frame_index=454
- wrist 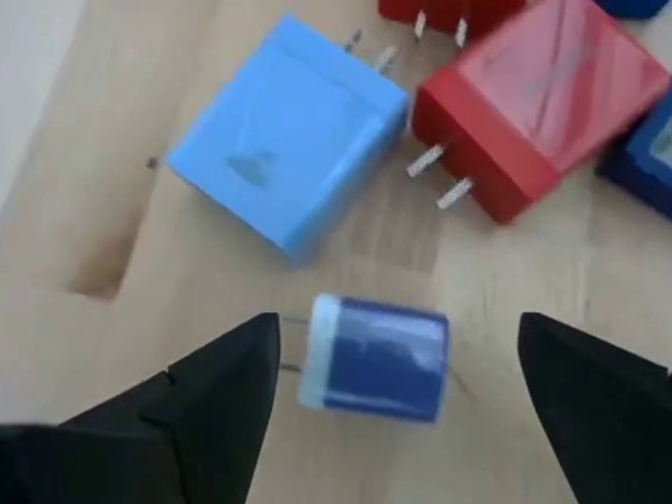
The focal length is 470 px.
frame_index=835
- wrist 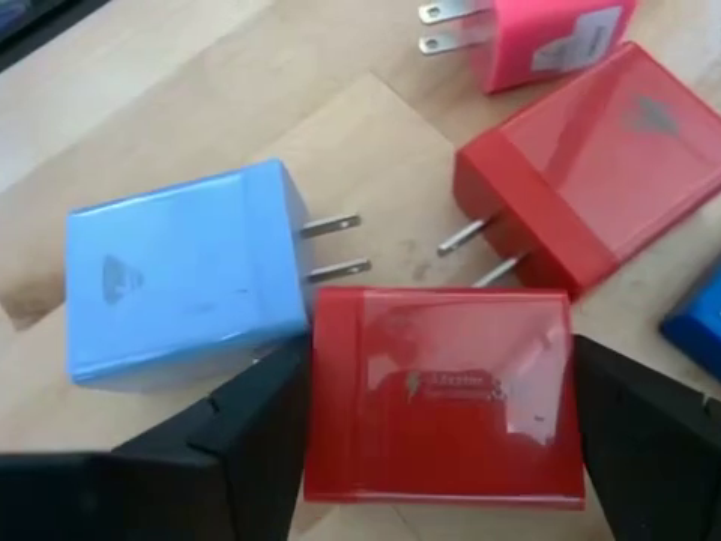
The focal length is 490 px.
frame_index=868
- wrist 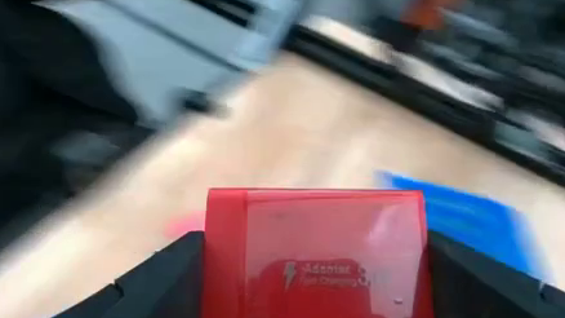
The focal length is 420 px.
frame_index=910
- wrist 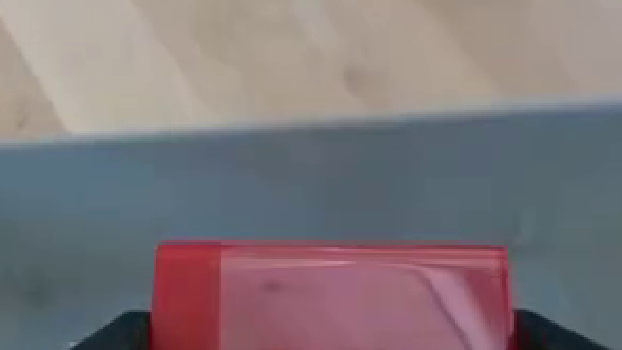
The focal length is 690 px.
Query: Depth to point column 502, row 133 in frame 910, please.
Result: Maybe 0.158 m.
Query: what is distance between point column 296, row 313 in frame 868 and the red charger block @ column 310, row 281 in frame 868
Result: About 0.008 m, straight-line.
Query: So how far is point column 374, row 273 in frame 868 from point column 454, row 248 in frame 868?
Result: 0.018 m
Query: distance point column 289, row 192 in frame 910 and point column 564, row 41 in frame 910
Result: Approximately 0.158 m.
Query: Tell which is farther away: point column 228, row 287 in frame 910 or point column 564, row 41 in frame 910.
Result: Point column 564, row 41 in frame 910 is the more distant one.
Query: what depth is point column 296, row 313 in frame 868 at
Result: Roughly 0.092 m.
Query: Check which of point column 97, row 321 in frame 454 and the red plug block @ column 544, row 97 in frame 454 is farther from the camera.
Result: Point column 97, row 321 in frame 454 is the farther one.
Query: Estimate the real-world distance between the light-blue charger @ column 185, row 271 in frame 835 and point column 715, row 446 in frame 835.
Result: Approximately 0.101 m.
